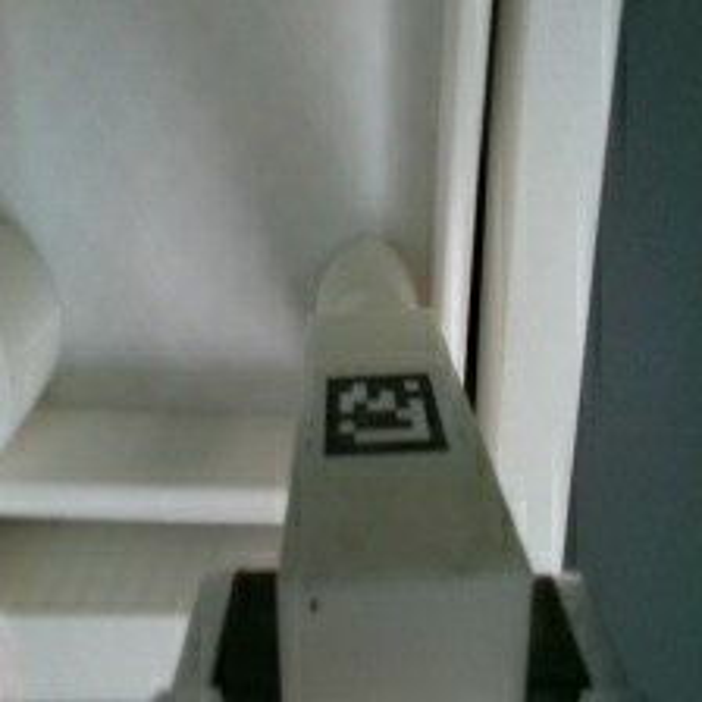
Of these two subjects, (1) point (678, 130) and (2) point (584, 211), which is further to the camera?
(1) point (678, 130)

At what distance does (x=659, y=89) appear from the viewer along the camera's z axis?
141 mm

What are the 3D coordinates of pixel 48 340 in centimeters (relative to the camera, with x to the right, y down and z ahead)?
(-9.4, -0.1, 15.2)

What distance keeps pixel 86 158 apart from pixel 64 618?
80 mm

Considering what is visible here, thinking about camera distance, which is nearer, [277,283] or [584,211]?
[584,211]

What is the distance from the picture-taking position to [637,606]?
184mm

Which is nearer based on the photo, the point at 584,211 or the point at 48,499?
the point at 584,211

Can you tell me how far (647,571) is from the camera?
0.592ft

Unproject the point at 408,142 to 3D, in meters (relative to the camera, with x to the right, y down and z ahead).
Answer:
(0.015, -0.033, 0.144)

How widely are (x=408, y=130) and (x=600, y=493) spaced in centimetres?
9.9

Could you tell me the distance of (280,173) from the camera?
0.484 feet

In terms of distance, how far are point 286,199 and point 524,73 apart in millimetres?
70

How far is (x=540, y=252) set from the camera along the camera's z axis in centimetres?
12.3

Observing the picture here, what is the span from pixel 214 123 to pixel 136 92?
22 millimetres

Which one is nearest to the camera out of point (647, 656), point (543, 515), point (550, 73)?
point (550, 73)

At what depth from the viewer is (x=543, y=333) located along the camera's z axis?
0.419ft

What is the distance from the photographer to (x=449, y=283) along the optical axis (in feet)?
0.46

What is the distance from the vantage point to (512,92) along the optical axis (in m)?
0.12

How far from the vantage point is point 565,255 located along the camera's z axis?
12.3 cm

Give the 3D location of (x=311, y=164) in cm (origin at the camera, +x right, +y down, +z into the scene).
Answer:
(-1.3, -3.0, 14.7)

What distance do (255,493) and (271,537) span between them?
0.070 ft

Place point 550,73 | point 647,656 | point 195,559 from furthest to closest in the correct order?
1. point 647,656
2. point 195,559
3. point 550,73
